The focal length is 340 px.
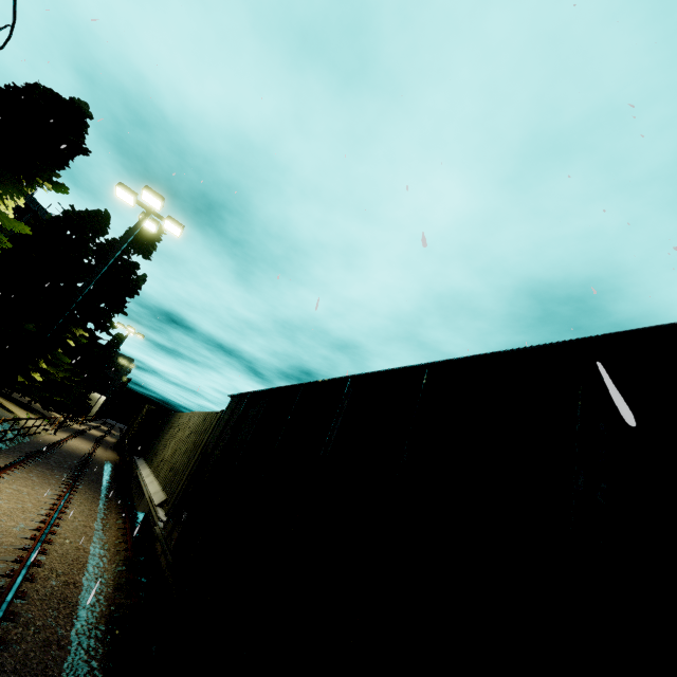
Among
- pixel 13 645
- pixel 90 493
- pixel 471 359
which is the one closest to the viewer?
pixel 471 359

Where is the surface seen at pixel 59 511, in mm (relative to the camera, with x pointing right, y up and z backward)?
(-8131, -5046, -9875)

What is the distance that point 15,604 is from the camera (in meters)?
5.22

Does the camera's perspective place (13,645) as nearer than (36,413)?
Yes

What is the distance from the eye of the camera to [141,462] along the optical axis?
1534 centimetres

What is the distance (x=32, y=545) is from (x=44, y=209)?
79.4 ft

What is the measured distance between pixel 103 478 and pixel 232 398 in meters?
15.7

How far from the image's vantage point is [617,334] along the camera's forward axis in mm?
1786

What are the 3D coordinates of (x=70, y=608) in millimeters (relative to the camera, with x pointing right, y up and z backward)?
(-4660, -4697, -5883)

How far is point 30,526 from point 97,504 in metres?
5.28

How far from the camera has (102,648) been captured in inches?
203

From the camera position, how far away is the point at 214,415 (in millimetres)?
9562

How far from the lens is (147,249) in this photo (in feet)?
98.2

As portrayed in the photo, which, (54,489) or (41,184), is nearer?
(41,184)

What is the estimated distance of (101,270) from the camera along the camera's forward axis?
11289mm

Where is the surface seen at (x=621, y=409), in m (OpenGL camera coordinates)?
(0.89, -0.22, -1.06)

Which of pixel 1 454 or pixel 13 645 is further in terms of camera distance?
pixel 1 454

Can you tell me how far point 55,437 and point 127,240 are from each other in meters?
21.9

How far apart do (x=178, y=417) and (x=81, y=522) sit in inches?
198

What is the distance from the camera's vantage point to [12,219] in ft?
29.5

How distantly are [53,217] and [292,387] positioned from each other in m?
20.3

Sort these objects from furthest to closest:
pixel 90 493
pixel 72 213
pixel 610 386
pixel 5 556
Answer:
pixel 72 213
pixel 90 493
pixel 5 556
pixel 610 386

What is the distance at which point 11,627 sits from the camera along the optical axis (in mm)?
4711
